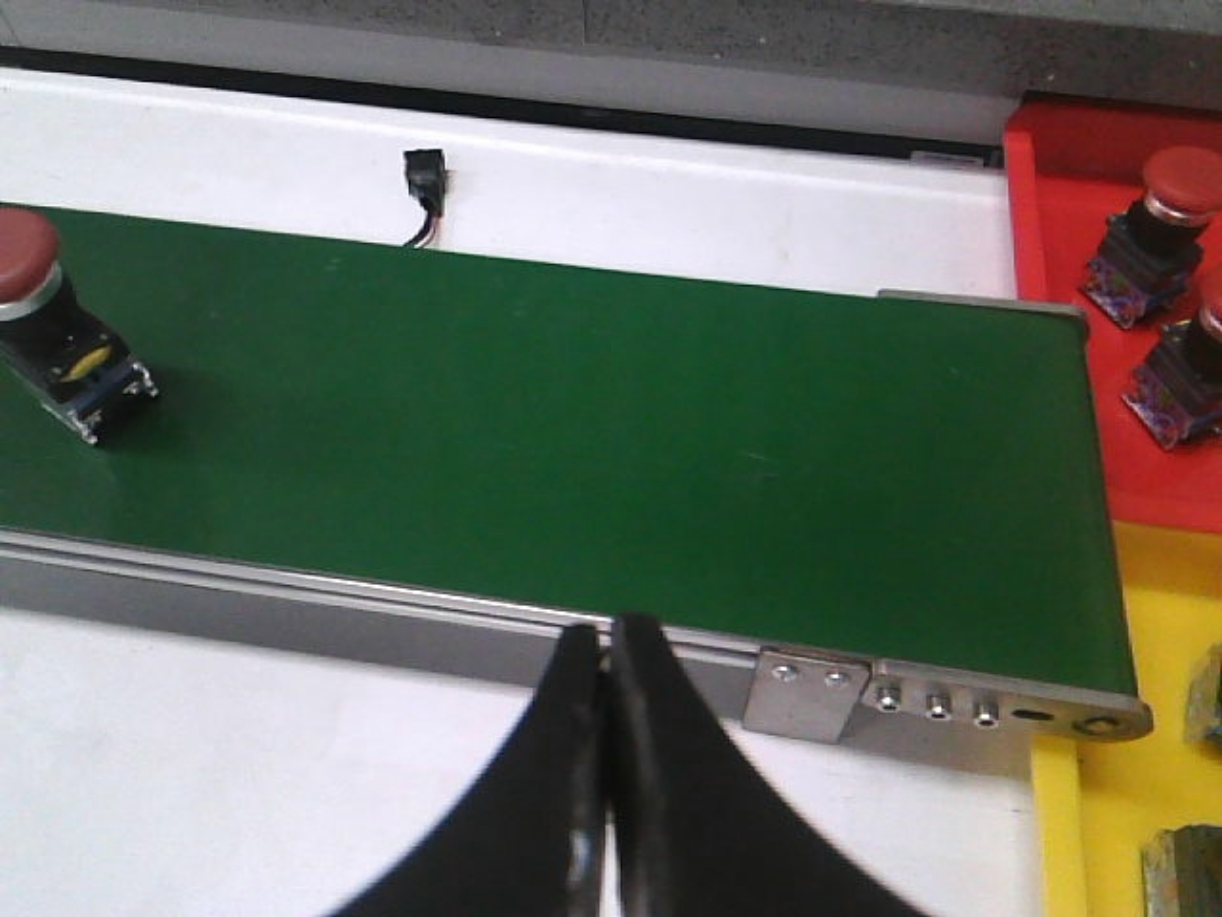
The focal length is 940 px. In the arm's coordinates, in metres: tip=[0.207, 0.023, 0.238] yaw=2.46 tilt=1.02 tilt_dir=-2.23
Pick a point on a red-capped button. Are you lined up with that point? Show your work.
Red-capped button: pixel (27, 234)
Going straight down, the gripper lands: below the picture
Gap right in the picture ≈ -0.182 m
Gap up in the picture ≈ 0.181 m
Picture right, in the arm's axes = (cos(yaw), sin(yaw)) = (cos(2.46), sin(2.46)) = (-0.777, 0.630)
Picture up, in the arm's axes = (-sin(yaw), cos(yaw)) = (-0.630, -0.777)
Move = gap right × picture right + gap up × picture up = -0.182 × (-0.777, 0.630) + 0.181 × (-0.630, -0.777) = (0.027, -0.255) m
Goal = tip + move = (0.207, 0.023) + (0.027, -0.255) = (0.234, -0.232) m
Length of the move = √(0.027² + (-0.255)²) = 0.256 m
Lined up (within 0.02 m)? 0.256 ≥ 0.02, so no
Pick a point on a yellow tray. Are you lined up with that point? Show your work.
Yellow tray: pixel (1104, 797)
Going straight down, the gripper lands: below the picture
Gap right in the picture ≈ 0.153 m
Gap up in the picture ≈ 0.052 m
Picture right, in the arm's axes = (cos(yaw), sin(yaw)) = (cos(2.46), sin(2.46)) = (-0.777, 0.630)
Picture up, in the arm's axes = (-sin(yaw), cos(yaw)) = (-0.630, -0.777)
Move = gap right × picture right + gap up × picture up = 0.153 × (-0.777, 0.630) + 0.052 × (-0.630, -0.777) = (-0.152, 0.056) m
Goal = tip + move = (0.207, 0.023) + (-0.152, 0.056) = (0.055, 0.079) m
Length of the move = √((-0.152)² + 0.056²) = 0.162 m
Lined up (within 0.02 m)? 0.162 ≥ 0.02, so no
